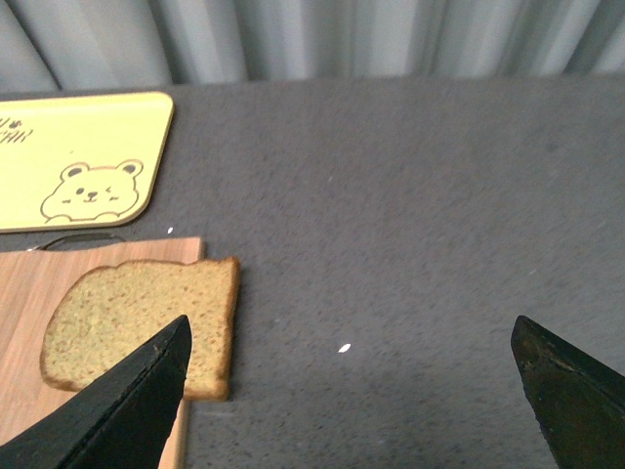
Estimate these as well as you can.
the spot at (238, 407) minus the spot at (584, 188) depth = -5in
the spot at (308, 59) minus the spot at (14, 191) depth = 4in
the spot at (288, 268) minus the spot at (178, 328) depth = 11in
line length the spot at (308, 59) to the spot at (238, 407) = 18in
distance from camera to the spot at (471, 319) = 13in
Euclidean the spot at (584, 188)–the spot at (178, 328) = 18in
